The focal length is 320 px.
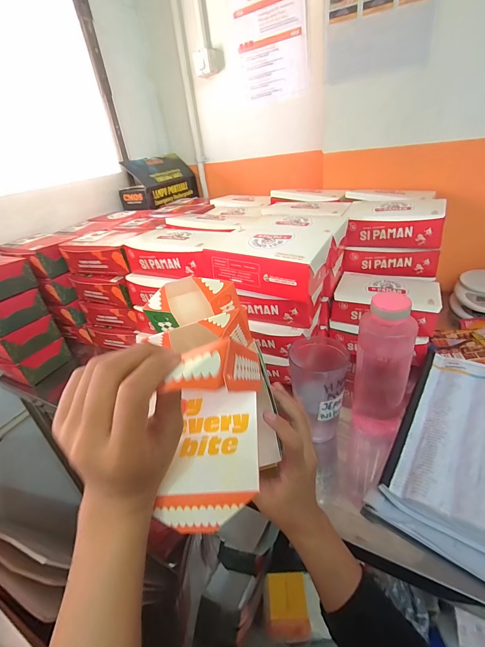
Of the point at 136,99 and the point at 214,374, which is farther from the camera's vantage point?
the point at 136,99

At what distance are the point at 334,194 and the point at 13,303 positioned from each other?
744 mm

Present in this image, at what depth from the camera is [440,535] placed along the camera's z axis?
0.350 metres

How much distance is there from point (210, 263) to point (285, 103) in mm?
675

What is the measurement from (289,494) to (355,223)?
50.3 cm

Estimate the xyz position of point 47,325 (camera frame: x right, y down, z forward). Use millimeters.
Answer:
(-427, 4, 691)

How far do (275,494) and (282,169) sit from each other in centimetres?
89.3

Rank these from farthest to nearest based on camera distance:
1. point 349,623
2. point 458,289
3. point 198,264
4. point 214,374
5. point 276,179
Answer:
point 276,179 > point 458,289 > point 198,264 > point 349,623 > point 214,374

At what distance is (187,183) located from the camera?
1107 mm

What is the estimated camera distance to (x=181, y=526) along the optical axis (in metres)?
0.241

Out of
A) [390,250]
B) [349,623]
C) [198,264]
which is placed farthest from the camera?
[390,250]

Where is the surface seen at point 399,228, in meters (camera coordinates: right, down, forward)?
(0.290, -0.176, 0.582)

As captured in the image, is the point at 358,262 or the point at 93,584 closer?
the point at 93,584

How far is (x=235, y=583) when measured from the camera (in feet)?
3.053

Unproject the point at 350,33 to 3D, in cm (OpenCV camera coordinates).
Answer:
(23.6, -63.4, 69.1)

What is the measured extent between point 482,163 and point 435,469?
77.3cm

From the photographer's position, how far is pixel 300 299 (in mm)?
456

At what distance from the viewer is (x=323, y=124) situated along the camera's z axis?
0.836 m

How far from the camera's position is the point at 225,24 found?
0.872 m

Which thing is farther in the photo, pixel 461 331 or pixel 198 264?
pixel 461 331

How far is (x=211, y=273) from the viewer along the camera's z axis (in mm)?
519

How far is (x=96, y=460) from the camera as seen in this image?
0.563 feet

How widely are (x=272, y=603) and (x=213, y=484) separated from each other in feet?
2.576
